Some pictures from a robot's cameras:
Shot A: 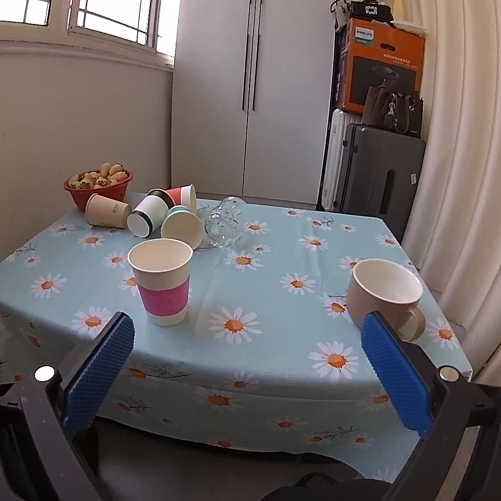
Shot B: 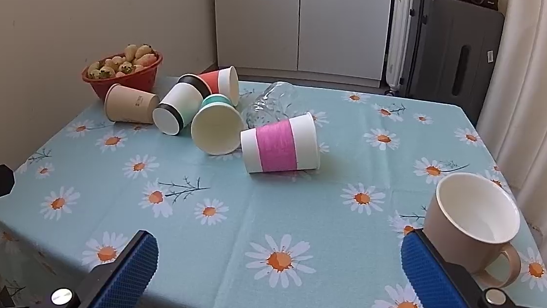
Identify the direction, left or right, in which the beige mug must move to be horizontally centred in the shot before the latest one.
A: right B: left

B

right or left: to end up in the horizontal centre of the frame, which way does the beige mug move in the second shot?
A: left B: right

A

